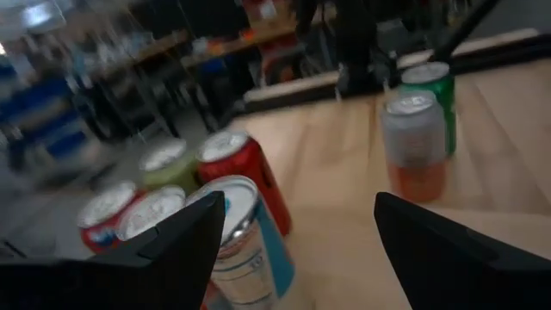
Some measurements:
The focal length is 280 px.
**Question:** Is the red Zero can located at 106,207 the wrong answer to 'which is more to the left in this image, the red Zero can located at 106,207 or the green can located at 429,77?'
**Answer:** no

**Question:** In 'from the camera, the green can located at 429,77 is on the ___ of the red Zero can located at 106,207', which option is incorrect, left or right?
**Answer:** left

